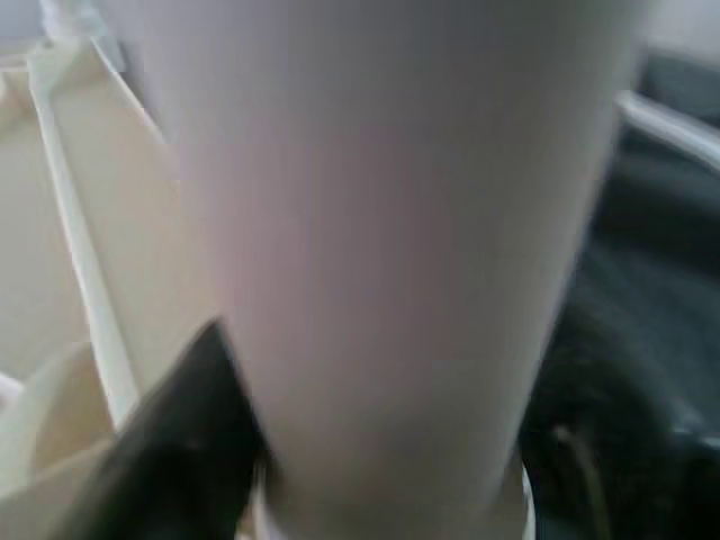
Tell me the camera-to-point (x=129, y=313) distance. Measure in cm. It's roughly 11.3 cm from the lens.
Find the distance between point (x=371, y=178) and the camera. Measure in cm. Estimated at 4.4 cm.
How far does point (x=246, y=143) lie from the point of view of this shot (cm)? 4.5 cm or so.
